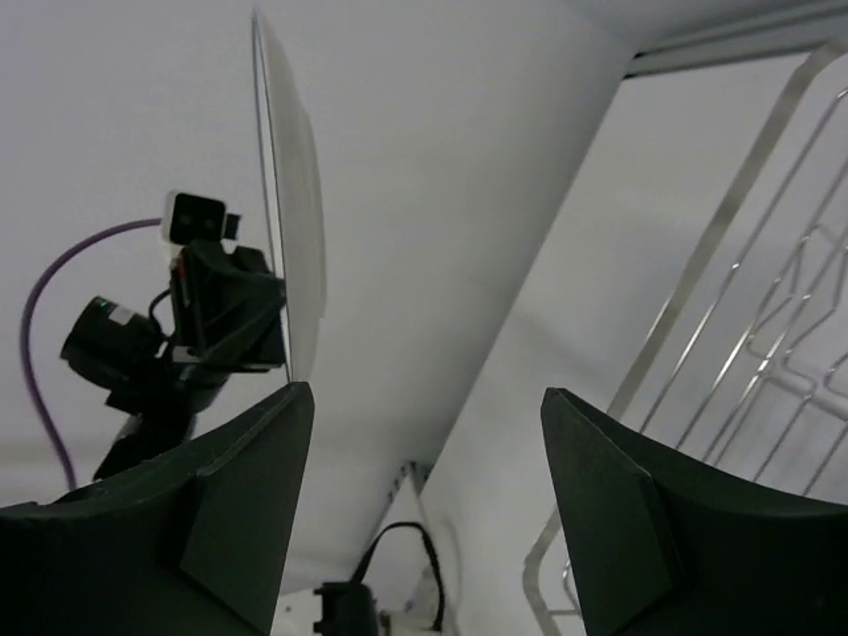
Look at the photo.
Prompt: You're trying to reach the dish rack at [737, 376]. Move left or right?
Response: Right

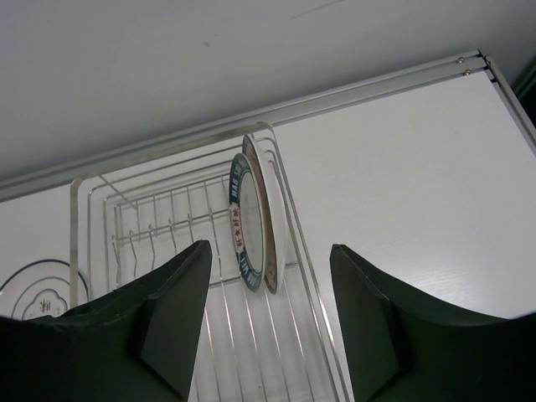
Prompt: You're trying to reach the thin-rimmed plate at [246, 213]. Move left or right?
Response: Left

